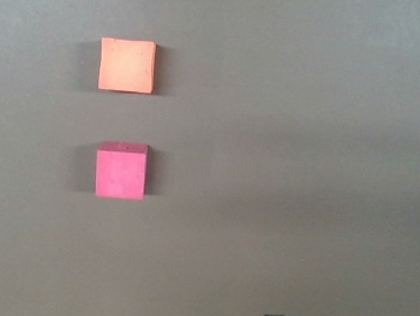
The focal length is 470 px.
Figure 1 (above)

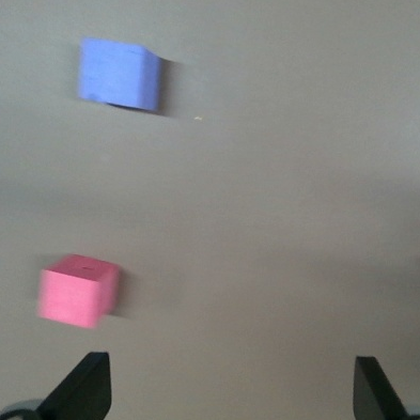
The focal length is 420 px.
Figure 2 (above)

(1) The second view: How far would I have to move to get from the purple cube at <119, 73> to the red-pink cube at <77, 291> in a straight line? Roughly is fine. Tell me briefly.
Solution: The distance is about 239 millimetres.
